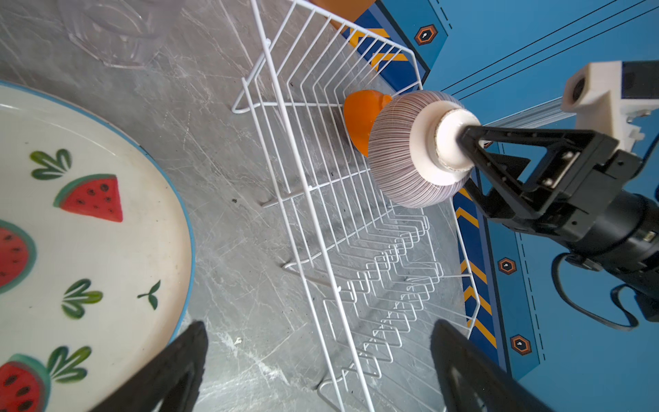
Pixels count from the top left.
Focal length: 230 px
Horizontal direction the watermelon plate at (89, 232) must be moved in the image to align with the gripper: right.
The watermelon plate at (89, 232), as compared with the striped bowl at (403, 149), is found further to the left in the image.
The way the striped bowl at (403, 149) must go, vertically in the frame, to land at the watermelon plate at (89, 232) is down.
